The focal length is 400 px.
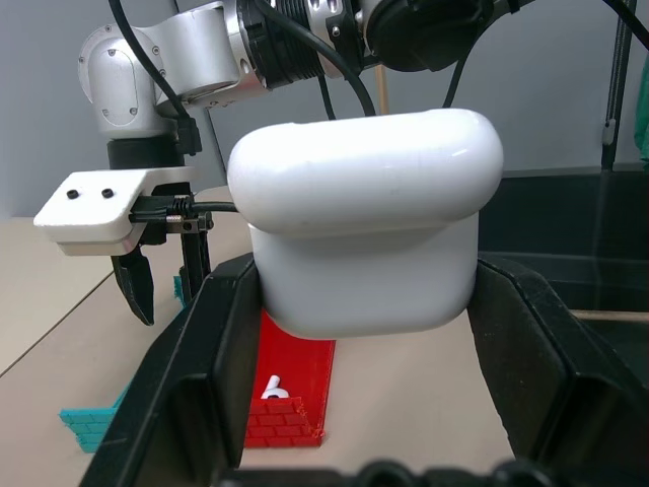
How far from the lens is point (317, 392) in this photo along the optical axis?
229 mm

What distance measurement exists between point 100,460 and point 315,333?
47 millimetres

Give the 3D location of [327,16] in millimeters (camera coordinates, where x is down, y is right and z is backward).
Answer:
(-133, 1, -230)

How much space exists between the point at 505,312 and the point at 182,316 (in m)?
0.06

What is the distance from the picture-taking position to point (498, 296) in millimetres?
80

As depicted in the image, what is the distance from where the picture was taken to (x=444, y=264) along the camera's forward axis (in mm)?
84

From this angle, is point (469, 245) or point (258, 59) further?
point (258, 59)

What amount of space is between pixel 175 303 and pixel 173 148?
0.15m

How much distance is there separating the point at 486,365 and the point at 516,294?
20mm

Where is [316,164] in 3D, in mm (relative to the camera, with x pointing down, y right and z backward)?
(-14, -1, -69)

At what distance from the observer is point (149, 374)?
0.06 meters

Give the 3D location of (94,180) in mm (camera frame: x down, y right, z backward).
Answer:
(-36, -128, -220)

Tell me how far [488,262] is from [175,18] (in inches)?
9.64

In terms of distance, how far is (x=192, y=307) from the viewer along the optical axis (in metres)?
0.07

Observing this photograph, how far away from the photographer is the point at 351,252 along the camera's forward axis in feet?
0.28

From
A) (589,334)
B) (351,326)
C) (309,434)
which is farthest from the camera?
(309,434)

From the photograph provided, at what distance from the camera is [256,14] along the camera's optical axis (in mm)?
238

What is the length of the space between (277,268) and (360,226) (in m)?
0.02

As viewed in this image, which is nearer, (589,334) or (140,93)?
(589,334)

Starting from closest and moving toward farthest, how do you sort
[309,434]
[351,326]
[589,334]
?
[589,334] < [351,326] < [309,434]

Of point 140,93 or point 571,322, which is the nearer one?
point 571,322

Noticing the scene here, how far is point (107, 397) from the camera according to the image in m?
0.26

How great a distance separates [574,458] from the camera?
2.48 inches
